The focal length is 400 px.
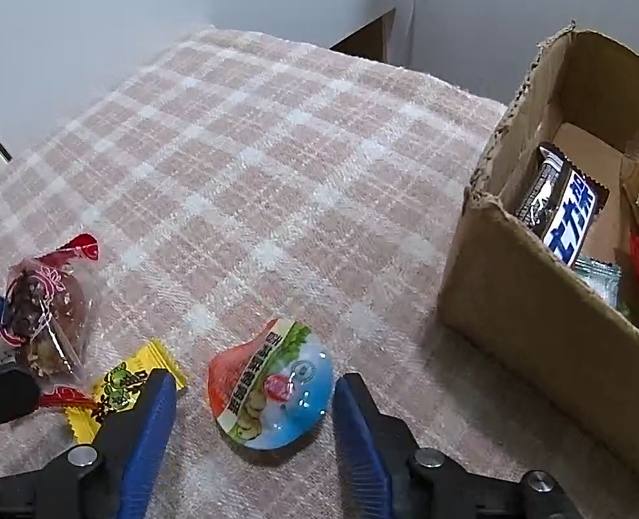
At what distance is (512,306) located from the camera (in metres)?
0.097

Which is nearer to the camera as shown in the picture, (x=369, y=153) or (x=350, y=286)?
(x=350, y=286)

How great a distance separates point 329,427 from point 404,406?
0.026 meters

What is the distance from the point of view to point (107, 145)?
0.215 meters

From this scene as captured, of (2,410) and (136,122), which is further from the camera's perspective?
(136,122)

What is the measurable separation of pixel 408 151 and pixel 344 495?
15.2 centimetres

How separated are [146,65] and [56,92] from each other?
2.99 inches

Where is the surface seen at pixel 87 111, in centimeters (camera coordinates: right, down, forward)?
(-16.7, -11.5, 24.4)

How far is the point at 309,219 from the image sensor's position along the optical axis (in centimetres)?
16.8

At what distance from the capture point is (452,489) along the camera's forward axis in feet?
0.219

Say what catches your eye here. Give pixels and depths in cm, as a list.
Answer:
- cardboard box (539, 337): 9.6 cm
- chocolate bar (564, 209): 12.6 cm
- jelly cup (272, 388): 11.1 cm

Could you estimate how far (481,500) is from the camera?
0.068 meters

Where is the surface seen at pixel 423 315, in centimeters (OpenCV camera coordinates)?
(3.8, 2.0, 14.0)

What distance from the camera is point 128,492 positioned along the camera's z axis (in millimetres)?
63

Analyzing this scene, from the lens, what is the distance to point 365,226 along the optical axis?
6.44 inches

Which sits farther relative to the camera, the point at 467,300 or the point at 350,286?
the point at 350,286

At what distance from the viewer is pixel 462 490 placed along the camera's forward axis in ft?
0.218

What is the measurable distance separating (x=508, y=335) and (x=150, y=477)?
0.345 feet
